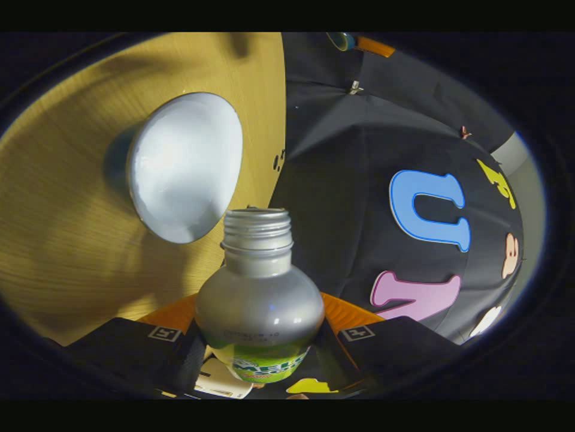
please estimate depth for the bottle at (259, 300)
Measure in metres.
0.078m
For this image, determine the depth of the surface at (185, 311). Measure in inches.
3.6in
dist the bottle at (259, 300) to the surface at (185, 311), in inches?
2.1in
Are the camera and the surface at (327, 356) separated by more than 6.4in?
Nope
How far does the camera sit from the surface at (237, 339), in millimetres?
72mm
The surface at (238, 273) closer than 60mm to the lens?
Nope
